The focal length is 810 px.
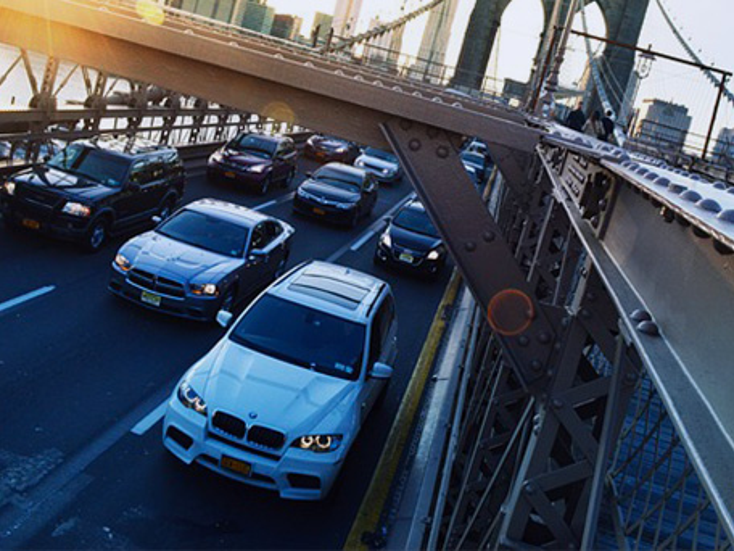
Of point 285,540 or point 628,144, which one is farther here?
point 628,144

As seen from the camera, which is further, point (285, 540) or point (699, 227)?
point (285, 540)

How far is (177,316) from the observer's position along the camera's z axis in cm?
1247

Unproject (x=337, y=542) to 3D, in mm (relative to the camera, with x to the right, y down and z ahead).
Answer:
(-282, 2520, 7702)

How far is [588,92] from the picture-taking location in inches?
1631

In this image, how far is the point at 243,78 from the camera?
7.55 metres

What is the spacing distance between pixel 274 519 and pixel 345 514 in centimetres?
81

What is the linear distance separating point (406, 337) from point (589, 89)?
3185cm

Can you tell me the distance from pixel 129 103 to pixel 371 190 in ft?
24.5

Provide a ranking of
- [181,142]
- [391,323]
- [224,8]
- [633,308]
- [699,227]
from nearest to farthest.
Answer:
[699,227], [633,308], [391,323], [181,142], [224,8]

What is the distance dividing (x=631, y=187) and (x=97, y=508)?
5.68 meters

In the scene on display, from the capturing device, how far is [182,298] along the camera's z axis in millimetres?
12141

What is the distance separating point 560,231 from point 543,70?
9588 mm

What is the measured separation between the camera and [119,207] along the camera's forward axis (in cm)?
1558

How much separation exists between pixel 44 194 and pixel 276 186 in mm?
12716

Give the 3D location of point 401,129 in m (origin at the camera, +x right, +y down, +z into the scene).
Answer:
(0.28, -1.18, 6.59)

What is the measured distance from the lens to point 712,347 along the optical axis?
1.99m

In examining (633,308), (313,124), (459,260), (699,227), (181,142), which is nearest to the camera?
(699,227)

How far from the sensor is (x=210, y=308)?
12368mm

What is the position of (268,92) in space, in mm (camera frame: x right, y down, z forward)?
(-907, -1674, 7445)

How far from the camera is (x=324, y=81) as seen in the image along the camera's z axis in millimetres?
6943

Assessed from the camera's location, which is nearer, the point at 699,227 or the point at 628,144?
the point at 699,227

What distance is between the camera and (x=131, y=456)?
827 centimetres
